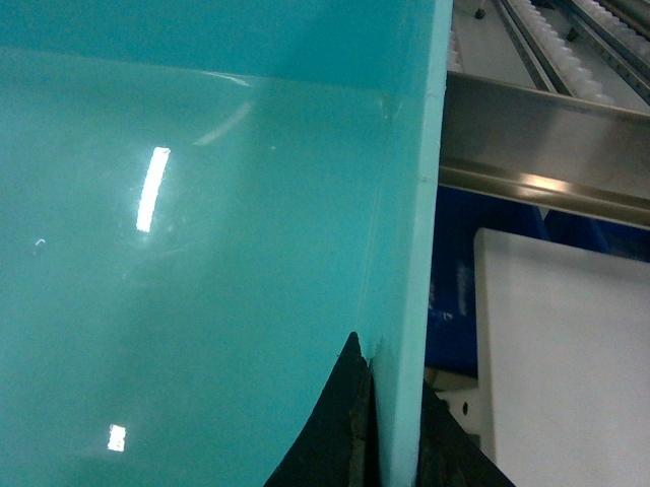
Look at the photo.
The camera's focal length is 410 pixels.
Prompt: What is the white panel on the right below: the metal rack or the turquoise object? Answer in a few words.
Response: Below the metal rack.

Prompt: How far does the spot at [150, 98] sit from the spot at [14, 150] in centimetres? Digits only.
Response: 6.9

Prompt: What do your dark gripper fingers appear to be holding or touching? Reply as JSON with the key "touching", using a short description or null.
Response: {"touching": "the rim of the turquoise object"}

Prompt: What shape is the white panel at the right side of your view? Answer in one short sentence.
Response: It looks like a flat rectangle with rounded corners, partly cut off by the edge of the view.

